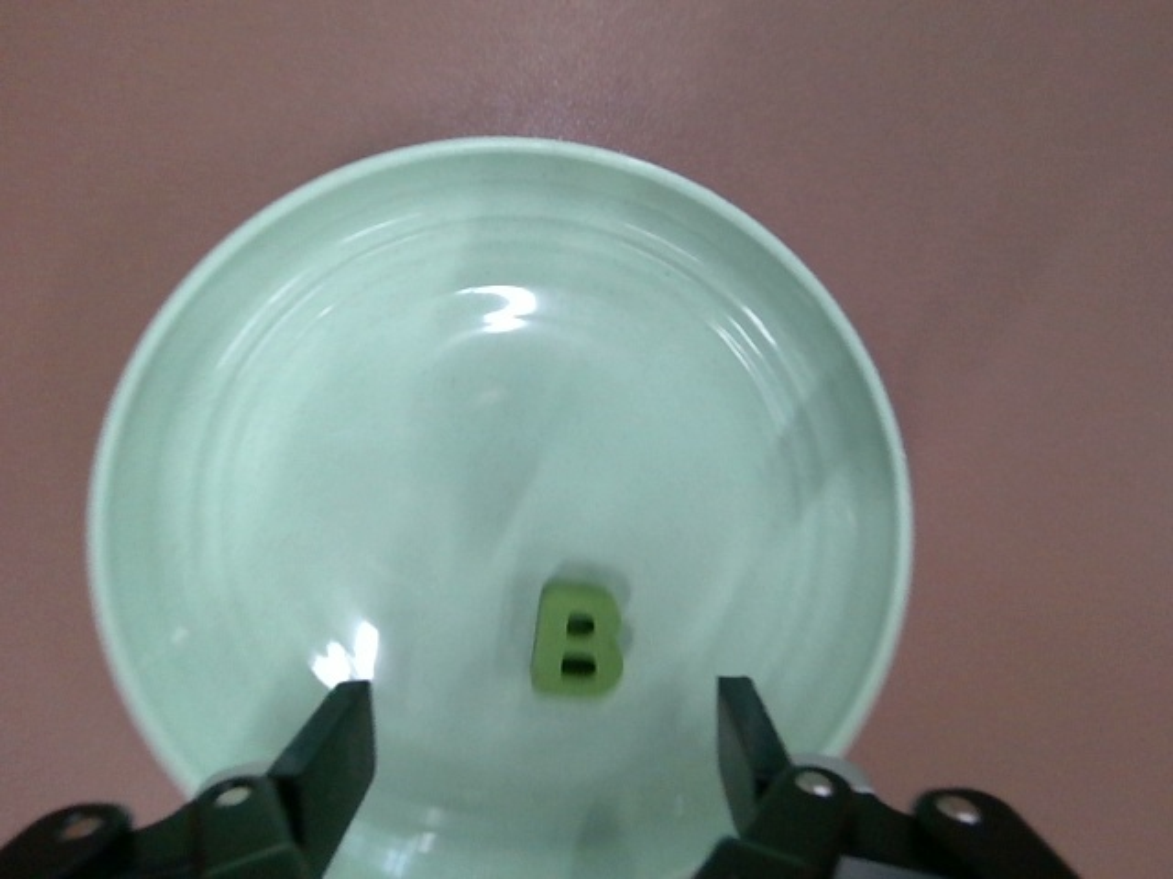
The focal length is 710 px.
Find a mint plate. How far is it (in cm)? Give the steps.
Pixel: (220, 422)
Edges: (88, 509), (909, 509)
Size in pixels = 909 - 88 = 821 px
True size ≈ 19.4 cm
Depth = focal length · true size / size in pixels = 710 · 19.4 / 821 = 16.8 cm
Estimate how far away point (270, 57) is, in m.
0.174
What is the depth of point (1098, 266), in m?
0.195
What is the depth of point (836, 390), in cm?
17.7
